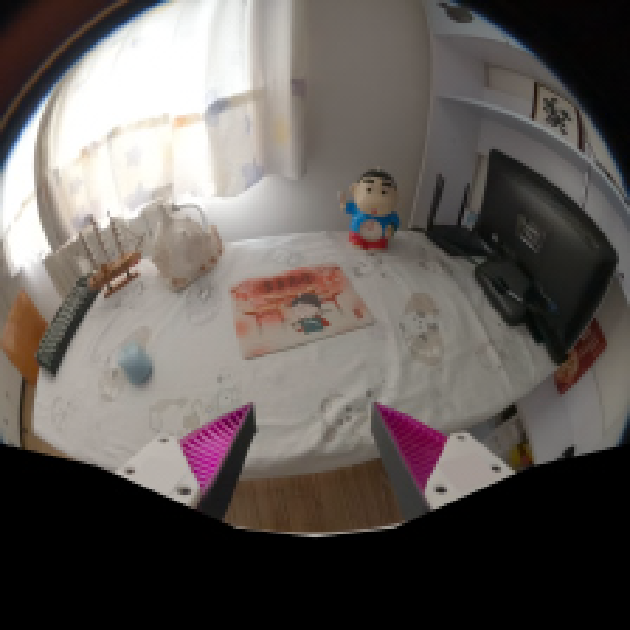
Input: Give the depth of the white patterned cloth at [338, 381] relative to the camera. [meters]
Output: 0.393 m
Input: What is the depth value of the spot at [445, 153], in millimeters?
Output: 690 mm
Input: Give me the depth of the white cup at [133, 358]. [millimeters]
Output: 347 mm
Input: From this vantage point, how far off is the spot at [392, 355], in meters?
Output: 0.429 m
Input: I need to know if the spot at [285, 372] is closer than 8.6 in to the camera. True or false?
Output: False
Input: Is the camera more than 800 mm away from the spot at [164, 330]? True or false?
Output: False
